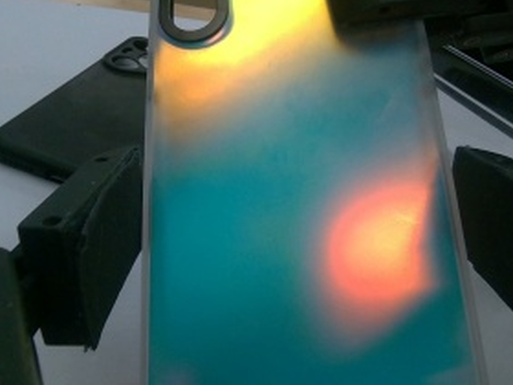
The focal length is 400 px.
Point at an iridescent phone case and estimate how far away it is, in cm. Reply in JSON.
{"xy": [306, 281], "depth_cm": 7.8}
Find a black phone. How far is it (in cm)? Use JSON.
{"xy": [83, 121], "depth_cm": 21.0}
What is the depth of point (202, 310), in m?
0.077
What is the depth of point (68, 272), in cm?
6.5
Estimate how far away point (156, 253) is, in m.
0.080
